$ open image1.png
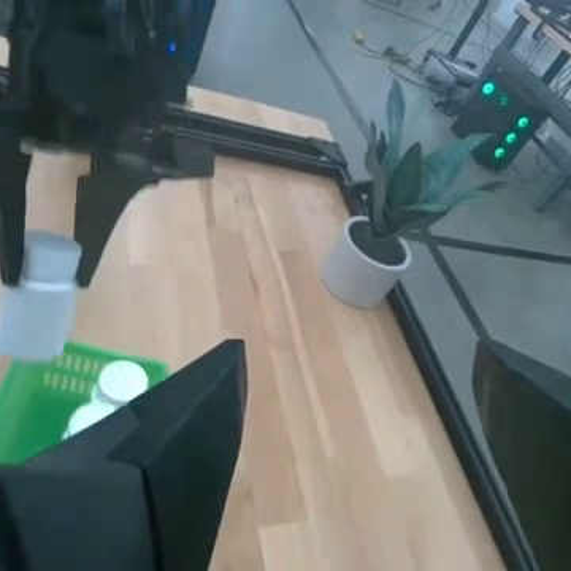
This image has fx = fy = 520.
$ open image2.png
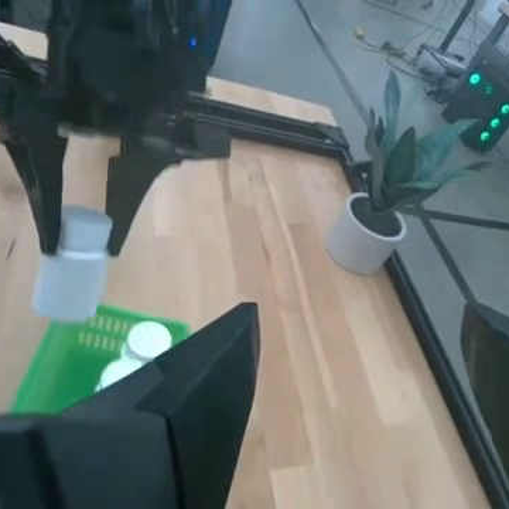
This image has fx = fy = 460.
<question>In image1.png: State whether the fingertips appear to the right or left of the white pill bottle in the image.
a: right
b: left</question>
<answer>a</answer>
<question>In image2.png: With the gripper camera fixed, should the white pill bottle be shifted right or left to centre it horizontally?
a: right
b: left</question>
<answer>a</answer>
